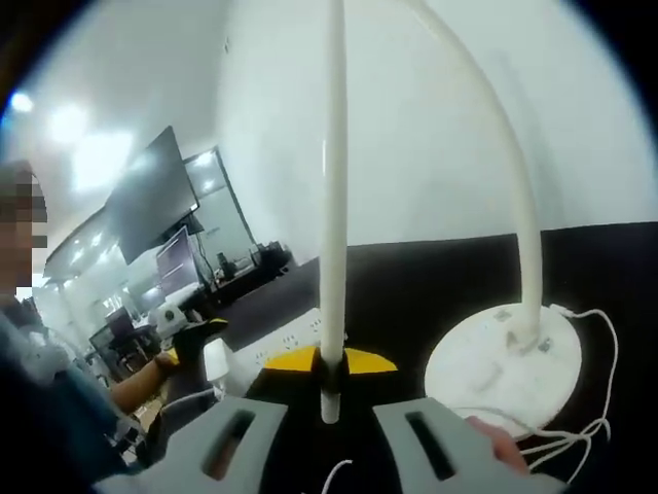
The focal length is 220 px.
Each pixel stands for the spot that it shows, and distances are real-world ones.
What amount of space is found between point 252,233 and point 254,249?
49.65 inches

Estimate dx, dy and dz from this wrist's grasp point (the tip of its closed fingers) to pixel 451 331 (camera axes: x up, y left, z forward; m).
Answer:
(-0.028, -0.111, 0.054)

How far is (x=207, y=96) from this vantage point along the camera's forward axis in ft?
5.01

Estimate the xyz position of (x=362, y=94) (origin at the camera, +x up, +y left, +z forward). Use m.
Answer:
(0.408, -0.085, 0.463)

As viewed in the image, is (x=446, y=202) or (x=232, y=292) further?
(x=232, y=292)

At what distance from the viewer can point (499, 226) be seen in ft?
1.13

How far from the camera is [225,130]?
5.626 feet

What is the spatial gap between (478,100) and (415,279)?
14.27 inches

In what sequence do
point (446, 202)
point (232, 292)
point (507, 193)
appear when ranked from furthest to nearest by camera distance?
point (232, 292) > point (446, 202) > point (507, 193)

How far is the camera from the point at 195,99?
4.828ft

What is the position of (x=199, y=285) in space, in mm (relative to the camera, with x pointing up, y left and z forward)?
(-133, 473, 681)

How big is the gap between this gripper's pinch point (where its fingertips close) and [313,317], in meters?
0.19

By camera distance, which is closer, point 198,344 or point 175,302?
point 198,344

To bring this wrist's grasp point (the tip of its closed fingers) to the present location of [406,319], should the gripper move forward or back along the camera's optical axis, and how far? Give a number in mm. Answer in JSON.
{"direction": "forward", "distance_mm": 135}

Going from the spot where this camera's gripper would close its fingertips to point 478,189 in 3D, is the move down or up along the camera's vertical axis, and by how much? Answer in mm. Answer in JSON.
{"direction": "up", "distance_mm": 175}

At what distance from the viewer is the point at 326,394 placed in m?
0.10

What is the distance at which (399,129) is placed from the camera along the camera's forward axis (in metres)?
0.44

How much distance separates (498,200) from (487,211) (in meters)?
0.04

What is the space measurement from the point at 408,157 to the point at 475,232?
23.2 cm

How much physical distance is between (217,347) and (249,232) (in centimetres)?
260.9

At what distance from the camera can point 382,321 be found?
28.3 cm

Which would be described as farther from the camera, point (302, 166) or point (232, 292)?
point (232, 292)

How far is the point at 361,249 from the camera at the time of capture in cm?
72.0

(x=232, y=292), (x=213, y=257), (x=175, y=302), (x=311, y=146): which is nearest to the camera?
(x=175, y=302)

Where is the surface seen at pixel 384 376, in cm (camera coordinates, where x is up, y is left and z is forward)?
(-5.3, -2.3, 7.8)

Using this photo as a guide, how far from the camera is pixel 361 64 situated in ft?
1.33

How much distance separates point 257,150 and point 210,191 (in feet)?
5.23
